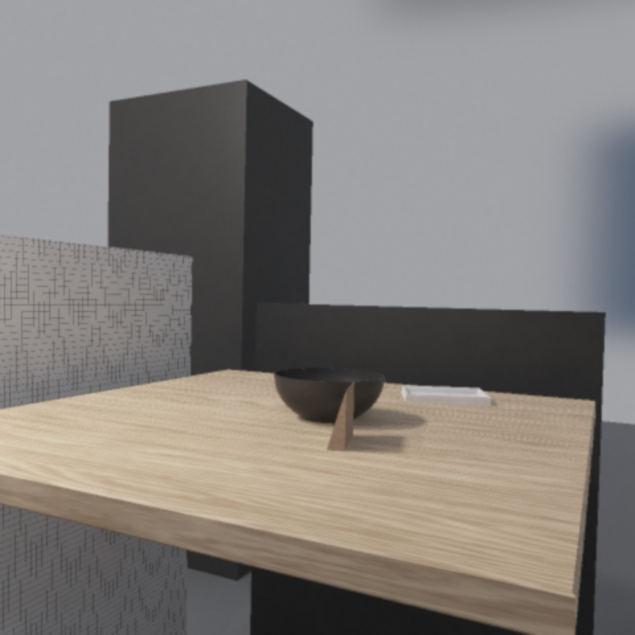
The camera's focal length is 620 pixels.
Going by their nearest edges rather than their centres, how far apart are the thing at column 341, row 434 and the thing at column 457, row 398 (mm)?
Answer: 257
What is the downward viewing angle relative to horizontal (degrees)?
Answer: 2
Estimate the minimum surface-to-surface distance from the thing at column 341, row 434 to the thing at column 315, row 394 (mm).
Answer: 27
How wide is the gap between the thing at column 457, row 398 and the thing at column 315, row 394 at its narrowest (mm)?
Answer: 119
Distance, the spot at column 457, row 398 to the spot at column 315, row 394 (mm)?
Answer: 300
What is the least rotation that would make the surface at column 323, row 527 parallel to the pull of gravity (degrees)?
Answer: 90
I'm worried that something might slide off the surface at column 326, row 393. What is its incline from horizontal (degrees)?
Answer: 77
